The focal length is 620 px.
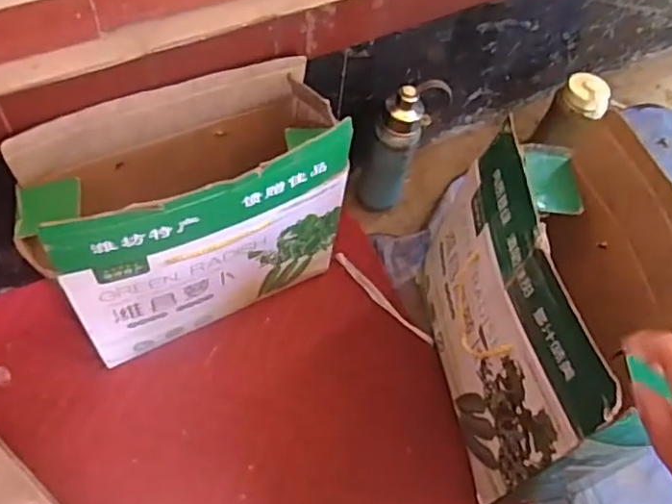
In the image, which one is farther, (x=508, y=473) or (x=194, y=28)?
(x=508, y=473)

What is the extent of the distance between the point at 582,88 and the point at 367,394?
22.08 inches

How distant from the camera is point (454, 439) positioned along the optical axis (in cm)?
82.9

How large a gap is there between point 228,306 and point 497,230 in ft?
1.272

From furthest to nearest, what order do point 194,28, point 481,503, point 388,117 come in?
point 388,117
point 481,503
point 194,28

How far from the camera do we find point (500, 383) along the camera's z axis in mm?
692

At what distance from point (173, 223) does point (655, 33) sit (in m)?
1.027

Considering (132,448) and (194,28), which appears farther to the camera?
(132,448)

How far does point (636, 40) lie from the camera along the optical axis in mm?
1165

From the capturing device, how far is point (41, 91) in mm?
600

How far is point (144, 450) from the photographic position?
0.801 meters

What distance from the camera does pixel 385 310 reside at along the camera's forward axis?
93.2 centimetres

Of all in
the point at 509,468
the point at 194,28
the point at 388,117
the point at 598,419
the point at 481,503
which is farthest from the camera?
the point at 388,117

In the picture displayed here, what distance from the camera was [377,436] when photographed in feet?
2.736

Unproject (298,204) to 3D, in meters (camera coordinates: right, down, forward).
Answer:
(-0.046, -0.057, 0.739)

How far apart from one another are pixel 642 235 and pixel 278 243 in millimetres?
424

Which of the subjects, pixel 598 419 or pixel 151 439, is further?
pixel 151 439

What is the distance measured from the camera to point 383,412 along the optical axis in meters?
0.851

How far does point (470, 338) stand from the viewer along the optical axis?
738 millimetres

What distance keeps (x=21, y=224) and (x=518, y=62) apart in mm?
803

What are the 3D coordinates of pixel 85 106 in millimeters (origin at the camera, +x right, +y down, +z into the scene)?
(-260, -150, 632)

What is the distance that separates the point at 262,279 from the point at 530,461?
398mm

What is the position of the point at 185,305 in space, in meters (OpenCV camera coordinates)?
(-0.192, 0.067, 0.785)
